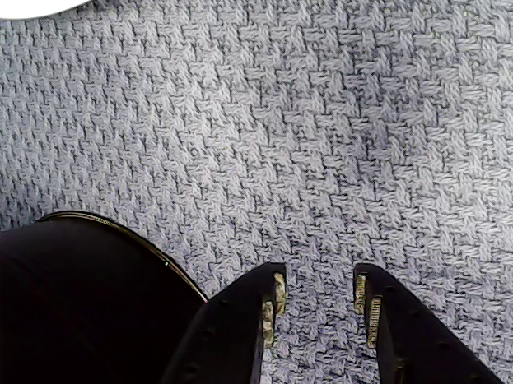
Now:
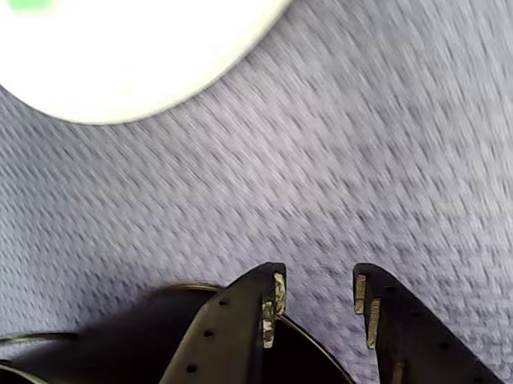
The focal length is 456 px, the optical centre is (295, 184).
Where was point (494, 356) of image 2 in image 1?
hidden
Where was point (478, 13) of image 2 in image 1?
out of view
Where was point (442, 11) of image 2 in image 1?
out of view
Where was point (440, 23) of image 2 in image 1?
out of view
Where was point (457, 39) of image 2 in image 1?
out of view
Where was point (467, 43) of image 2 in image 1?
out of view
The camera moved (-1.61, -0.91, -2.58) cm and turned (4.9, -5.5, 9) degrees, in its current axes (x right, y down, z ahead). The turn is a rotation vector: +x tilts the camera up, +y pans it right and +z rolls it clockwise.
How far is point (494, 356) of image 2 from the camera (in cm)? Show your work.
Match in image 1: hidden, so can't triangulate
Depth by eye ≈ 15.5 cm
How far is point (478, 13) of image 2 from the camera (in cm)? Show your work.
Match in image 1: out of view, so can't triangulate
Depth by eye ≈ 12.0 cm
